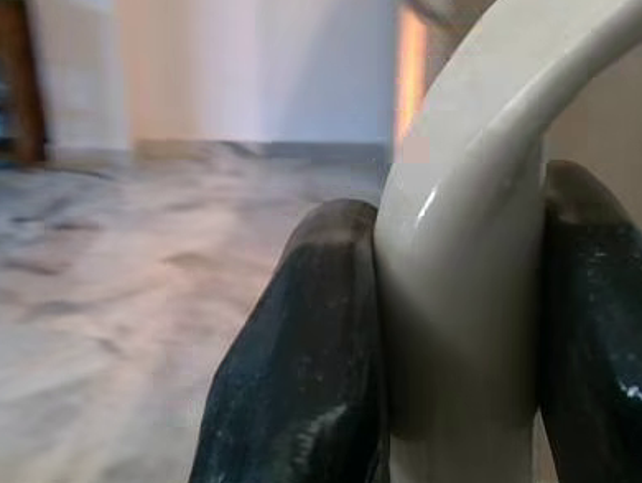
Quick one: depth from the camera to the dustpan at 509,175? roughly 66 mm
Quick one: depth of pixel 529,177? roughly 67 mm
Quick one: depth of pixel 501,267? roughly 70 mm
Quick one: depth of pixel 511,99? roughly 63 mm
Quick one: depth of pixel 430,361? roughly 75 mm
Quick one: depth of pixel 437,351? roughly 74 mm
